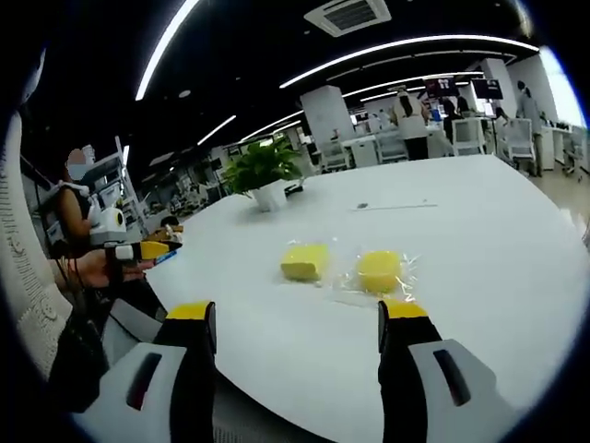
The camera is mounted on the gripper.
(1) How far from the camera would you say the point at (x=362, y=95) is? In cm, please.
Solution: 517.7 centimetres
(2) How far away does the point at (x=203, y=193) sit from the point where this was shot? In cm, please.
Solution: 555.2 centimetres
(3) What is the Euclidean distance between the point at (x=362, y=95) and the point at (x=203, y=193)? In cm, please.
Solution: 601.6 centimetres
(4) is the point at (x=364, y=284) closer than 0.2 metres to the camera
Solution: nope
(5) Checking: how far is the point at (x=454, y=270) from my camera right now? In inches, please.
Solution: 9.7 inches
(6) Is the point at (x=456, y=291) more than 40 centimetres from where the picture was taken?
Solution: nope
